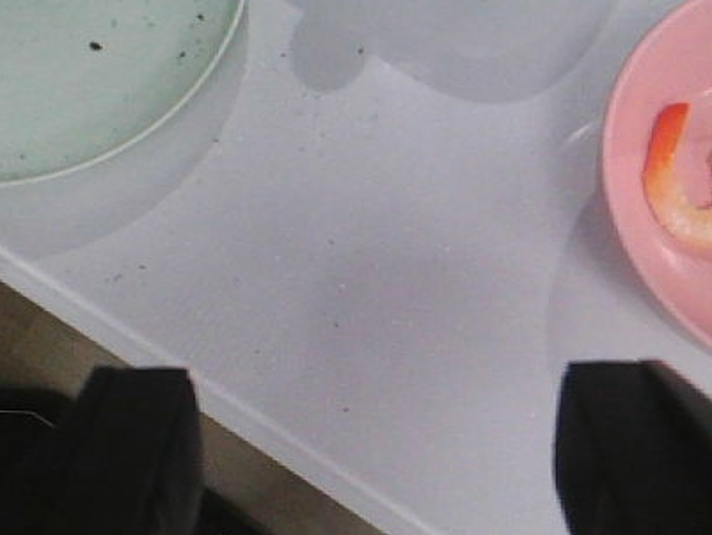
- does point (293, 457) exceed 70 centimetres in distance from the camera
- no
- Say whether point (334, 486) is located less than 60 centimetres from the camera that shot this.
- yes
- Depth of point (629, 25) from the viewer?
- 34.3 centimetres
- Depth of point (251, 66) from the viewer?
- 33.4 centimetres
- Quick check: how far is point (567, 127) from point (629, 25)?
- 5.2 centimetres
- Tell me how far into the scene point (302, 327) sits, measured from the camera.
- 31.5 centimetres
